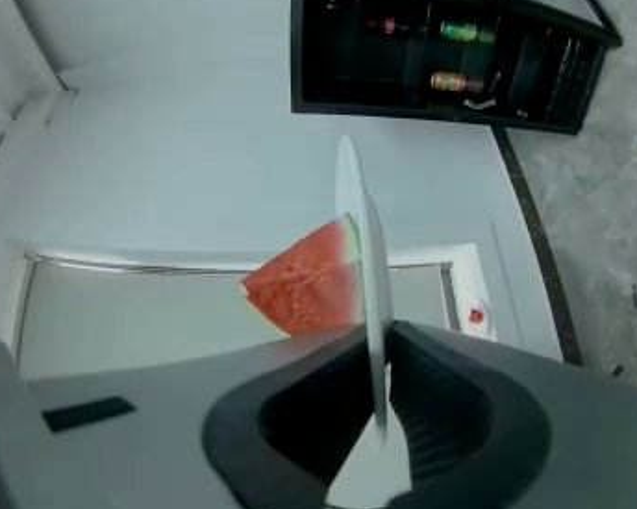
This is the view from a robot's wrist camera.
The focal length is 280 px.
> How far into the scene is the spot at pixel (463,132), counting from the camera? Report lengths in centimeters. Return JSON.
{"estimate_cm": 115.9}
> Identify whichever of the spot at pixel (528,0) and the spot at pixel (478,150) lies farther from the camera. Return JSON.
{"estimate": "spot at pixel (478,150)"}
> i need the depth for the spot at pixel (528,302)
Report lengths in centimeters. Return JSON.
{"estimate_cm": 88.9}
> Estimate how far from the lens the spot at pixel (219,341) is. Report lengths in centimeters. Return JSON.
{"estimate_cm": 111.1}
